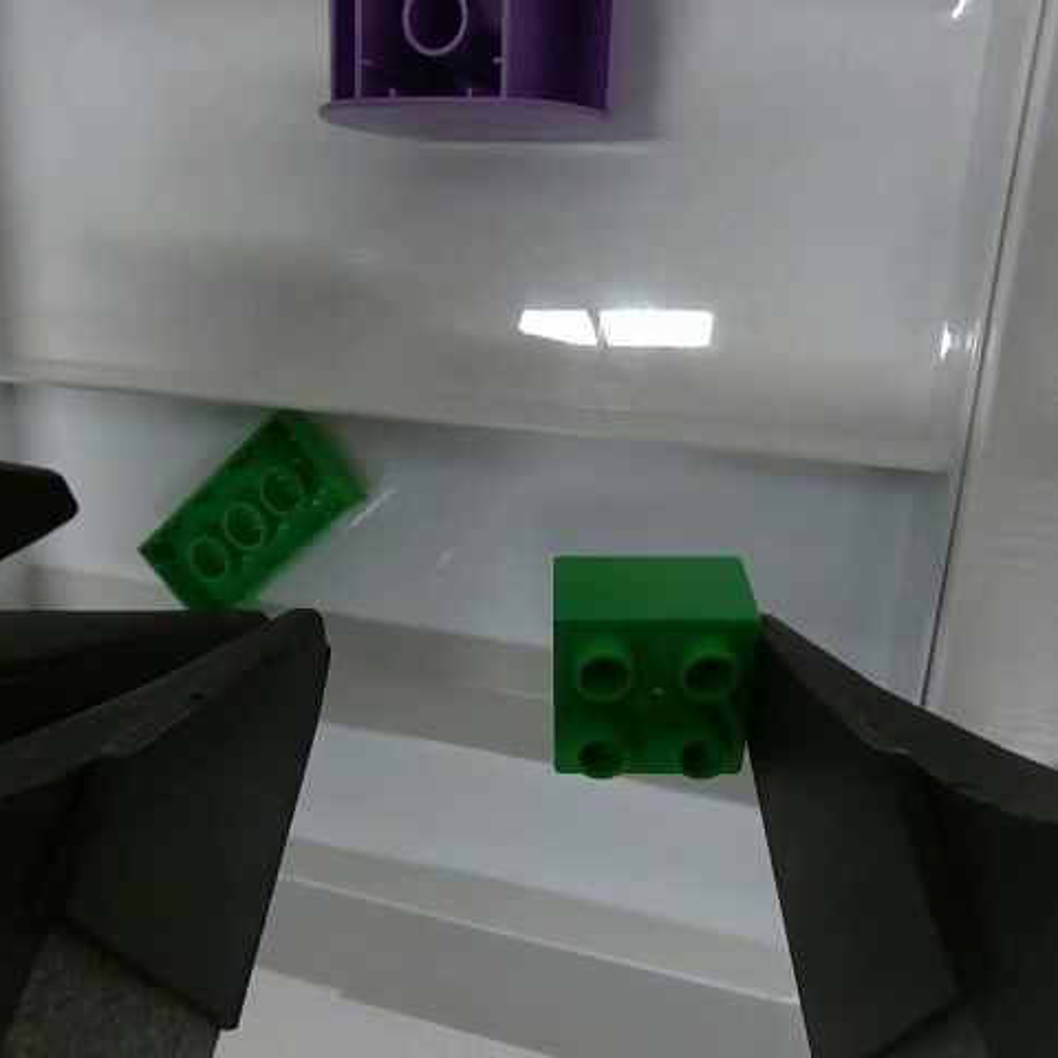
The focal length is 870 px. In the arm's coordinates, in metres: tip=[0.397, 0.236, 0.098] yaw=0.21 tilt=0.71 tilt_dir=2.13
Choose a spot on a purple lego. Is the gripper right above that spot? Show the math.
Purple lego: at (422, 67)
Going straight down, the gripper lands at: (625, 540)
Offset right in the image ~ -0.031 m
Offset up in the image ~ 0.102 m
Image right, in the arm's axes = (cos(yaw), sin(yaw)) = (cos(0.21), sin(0.21)) = (0.978, 0.208)
Image up, in the arm's axes = (-sin(yaw), cos(yaw)) = (-0.208, 0.978)
Move = offset right * image right + offset up * image up = -0.031 * (0.978, 0.208) + 0.102 * (-0.208, 0.978) = (-0.052, 0.093) m
Target = tip + move = (0.397, 0.236) + (-0.052, 0.093) = (0.345, 0.329) m
Distance to move = sqrt((-0.052)**2 + 0.093**2) = 0.107 m
Lined up (within 0.02 m)? 0.107 >= 0.02, so no
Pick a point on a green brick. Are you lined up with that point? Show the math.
Green brick: at (653, 633)
Going straight down, the gripper lands at: (625, 540)
Offset right in the image ~ 0.024 m
Offset up in the image ~ 0.006 m, ignoring height (the point only appears below the landing spot because of the viewpoint)
Image right, in the arm's axes = (cos(yaw), sin(yaw)) = (cos(0.21), sin(0.21)) = (0.978, 0.208)
Image up, in the arm's axes = (-sin(yaw), cos(yaw)) = (-0.208, 0.978)
Move = offset right * image right + offset up * image up = 0.024 * (0.978, 0.208) + 0.006 * (-0.208, 0.978) = (0.022, 0.011) m
Target = tip + move = (0.397, 0.236) + (0.022, 0.011) = (0.419, 0.247) m
Distance to move = sqrt(0.022**2 + 0.011**2) = 0.025 m
Lined up (within 0.02 m)? 0.025 >= 0.02, so no
